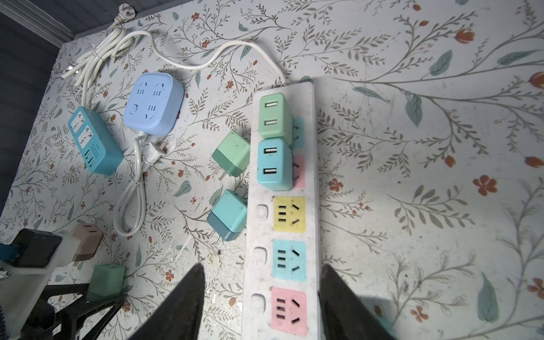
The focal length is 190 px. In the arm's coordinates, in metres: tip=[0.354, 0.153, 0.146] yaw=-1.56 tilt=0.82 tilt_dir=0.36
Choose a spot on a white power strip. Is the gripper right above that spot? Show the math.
White power strip: pixel (280, 313)
Where the gripper would land: (297, 250)
Error right in the picture ~ -0.019 m
Error up in the picture ~ -0.054 m
Picture right, in the arm's axes = (cos(yaw), sin(yaw)) = (cos(-1.56), sin(-1.56)) = (0.011, -1.000)
Picture up, in the arm's axes = (-sin(yaw), cos(yaw)) = (1.000, 0.011)
Move = error right * picture right + error up * picture up = -0.019 * (0.011, -1.000) + (-0.054) * (1.000, 0.011) = (-0.054, 0.018) m
Goal = tip + move = (0.354, 0.153) + (-0.054, 0.018) = (0.300, 0.171) m
Distance to move = sqrt((-0.054)**2 + 0.018**2) = 0.057 m
Lined up (within 0.02 m)? 0.057 >= 0.02, so no
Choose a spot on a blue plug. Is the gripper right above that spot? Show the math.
Blue plug: pixel (274, 157)
Where the gripper would land: (297, 250)
Error right in the picture ~ -0.007 m
Error up in the picture ~ 0.076 m
Picture right, in the arm's axes = (cos(yaw), sin(yaw)) = (cos(-1.56), sin(-1.56)) = (0.011, -1.000)
Picture up, in the arm's axes = (-sin(yaw), cos(yaw)) = (1.000, 0.011)
Move = error right * picture right + error up * picture up = -0.007 * (0.011, -1.000) + 0.076 * (1.000, 0.011) = (0.076, 0.008) m
Goal = tip + move = (0.354, 0.153) + (0.076, 0.008) = (0.430, 0.161) m
Distance to move = sqrt(0.076**2 + 0.008**2) = 0.076 m
Lined up (within 0.02 m)? 0.076 >= 0.02, so no
